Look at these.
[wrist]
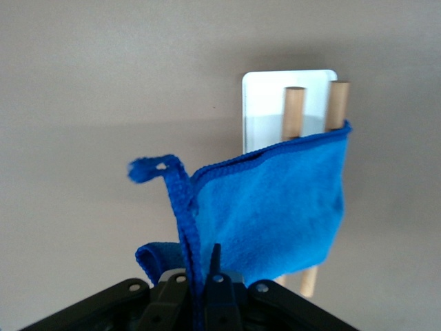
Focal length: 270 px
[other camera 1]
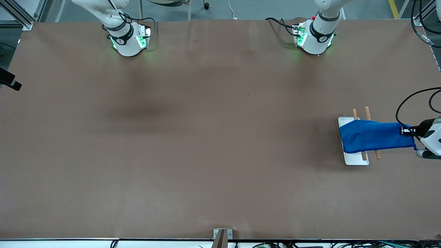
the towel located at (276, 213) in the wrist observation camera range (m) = 0.226
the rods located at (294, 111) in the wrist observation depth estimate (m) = 0.196
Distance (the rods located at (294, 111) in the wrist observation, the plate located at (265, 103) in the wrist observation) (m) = 0.134
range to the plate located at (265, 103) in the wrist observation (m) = 0.325
